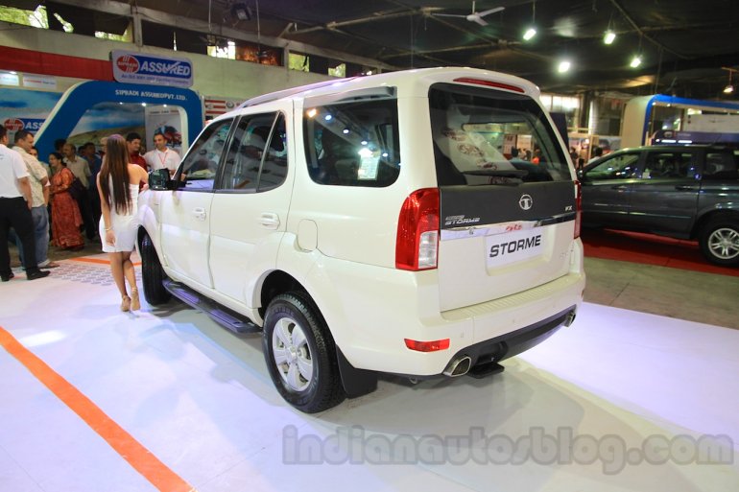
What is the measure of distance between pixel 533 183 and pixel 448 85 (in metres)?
0.68

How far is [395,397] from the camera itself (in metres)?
2.84

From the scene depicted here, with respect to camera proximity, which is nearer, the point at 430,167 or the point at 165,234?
the point at 430,167

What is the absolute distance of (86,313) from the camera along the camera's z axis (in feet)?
14.1

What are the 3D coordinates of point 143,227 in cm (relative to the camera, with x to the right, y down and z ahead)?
(-206, -17, 424)

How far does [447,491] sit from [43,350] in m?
3.17

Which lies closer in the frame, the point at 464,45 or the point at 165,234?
the point at 165,234

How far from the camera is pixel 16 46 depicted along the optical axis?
958 cm

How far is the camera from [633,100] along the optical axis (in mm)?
14359

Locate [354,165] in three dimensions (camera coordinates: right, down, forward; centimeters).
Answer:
(-7, -38, 220)

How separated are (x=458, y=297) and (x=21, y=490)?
2.13 meters

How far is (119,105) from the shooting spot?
959 cm

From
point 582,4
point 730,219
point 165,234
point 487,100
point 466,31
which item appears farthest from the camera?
point 466,31

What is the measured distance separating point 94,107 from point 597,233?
10.1 meters

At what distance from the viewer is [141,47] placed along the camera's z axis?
11.5 metres

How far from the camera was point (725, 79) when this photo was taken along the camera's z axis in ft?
57.1

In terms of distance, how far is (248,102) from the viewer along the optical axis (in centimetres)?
317

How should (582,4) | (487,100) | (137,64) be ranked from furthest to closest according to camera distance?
1. (582,4)
2. (137,64)
3. (487,100)

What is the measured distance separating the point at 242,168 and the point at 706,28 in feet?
40.2

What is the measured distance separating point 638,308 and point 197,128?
24.1 feet

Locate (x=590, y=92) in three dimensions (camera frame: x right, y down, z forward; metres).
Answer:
(10.82, -7.51, 22.72)

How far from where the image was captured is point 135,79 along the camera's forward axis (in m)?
7.46

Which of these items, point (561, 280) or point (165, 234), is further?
point (165, 234)
